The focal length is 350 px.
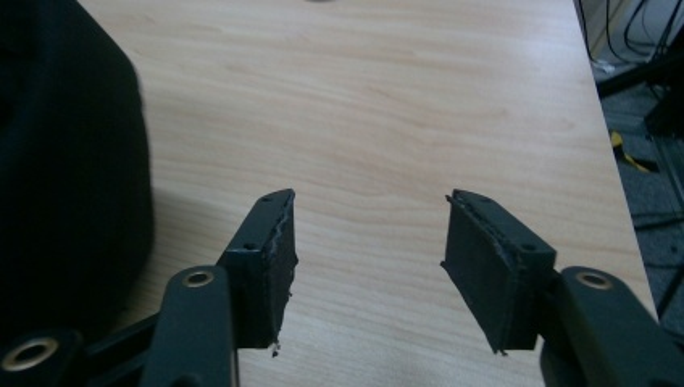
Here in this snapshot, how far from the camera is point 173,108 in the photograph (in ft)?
0.812

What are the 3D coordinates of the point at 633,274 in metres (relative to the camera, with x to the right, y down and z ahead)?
(0.138, 0.039, 0.164)

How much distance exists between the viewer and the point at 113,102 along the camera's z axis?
13.0 cm

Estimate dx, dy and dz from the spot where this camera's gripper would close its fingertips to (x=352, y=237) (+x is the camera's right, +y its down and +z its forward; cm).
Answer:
(-0.3, 1.6, 6.6)

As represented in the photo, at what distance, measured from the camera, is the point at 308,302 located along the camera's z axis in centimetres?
15.8

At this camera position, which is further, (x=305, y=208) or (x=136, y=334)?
(x=305, y=208)

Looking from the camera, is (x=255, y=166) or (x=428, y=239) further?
(x=255, y=166)

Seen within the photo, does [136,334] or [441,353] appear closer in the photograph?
[136,334]

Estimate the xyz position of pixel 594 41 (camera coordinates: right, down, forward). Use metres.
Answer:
(0.877, -0.527, 1.206)

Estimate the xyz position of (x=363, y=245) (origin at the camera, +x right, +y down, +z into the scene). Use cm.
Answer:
(1.1, 2.6, 17.6)

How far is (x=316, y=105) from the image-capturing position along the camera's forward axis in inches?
9.68

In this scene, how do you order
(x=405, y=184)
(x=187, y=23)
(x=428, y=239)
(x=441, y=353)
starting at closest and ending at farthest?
(x=441, y=353) < (x=428, y=239) < (x=405, y=184) < (x=187, y=23)

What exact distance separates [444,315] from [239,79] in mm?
219

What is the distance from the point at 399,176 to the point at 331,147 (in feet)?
0.154

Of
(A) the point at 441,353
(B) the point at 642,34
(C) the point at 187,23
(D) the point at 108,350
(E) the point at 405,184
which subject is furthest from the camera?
(B) the point at 642,34

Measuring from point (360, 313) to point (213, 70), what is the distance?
0.222m

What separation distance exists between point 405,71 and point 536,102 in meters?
0.096

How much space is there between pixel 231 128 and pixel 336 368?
0.534 feet

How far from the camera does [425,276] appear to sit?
0.164 meters

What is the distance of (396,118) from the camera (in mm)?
235

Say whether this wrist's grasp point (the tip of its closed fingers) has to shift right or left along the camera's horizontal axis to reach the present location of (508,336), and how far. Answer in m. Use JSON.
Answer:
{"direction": "right", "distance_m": 0.027}

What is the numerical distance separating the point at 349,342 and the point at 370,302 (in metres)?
0.020

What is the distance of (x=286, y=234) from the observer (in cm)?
8.9

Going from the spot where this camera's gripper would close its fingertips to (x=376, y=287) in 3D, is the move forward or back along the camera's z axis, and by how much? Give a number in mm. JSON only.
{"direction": "forward", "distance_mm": 49}

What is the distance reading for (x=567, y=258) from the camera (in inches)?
6.66

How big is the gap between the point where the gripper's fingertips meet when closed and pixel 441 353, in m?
0.074

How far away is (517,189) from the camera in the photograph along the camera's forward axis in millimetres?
196
